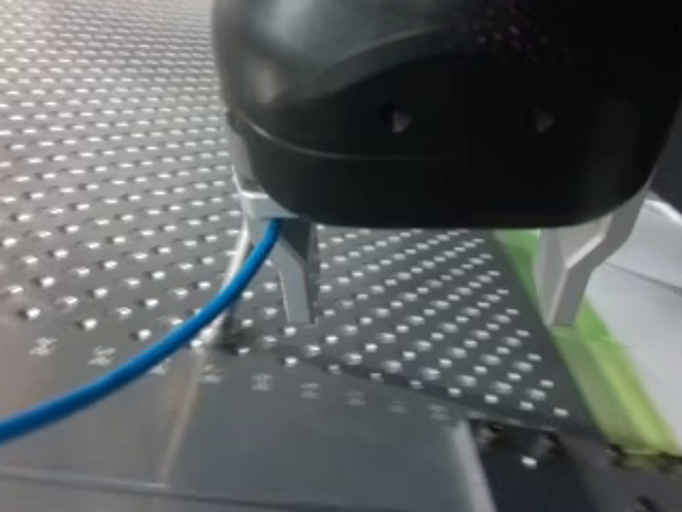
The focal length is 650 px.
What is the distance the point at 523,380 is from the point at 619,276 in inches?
8.39

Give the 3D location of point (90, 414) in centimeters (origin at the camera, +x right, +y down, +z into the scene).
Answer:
(-8.3, 5.3, 22.2)

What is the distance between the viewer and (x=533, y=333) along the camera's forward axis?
366mm

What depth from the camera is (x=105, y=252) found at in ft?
0.97

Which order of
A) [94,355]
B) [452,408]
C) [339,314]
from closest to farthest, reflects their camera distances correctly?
[94,355] → [452,408] → [339,314]

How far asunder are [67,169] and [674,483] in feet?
1.10

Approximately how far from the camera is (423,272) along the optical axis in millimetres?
380

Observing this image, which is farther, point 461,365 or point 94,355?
point 461,365

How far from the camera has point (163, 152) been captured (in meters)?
0.39

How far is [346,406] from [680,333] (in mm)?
298

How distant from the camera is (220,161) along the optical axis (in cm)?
40.7

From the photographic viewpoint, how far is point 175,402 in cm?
23.8

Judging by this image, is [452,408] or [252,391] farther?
[452,408]

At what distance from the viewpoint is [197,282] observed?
299 mm

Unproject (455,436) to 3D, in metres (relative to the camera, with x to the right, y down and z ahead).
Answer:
(0.049, 0.077, 0.273)

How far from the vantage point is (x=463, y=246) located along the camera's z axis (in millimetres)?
429

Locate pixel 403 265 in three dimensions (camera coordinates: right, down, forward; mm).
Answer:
(37, 6, 379)

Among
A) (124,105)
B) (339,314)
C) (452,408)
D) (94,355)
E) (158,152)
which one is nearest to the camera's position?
(94,355)

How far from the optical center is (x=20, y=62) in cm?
42.2

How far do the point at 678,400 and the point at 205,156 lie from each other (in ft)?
1.04

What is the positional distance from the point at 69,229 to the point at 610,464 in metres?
0.27

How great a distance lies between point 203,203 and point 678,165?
665mm

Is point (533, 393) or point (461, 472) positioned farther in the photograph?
point (533, 393)
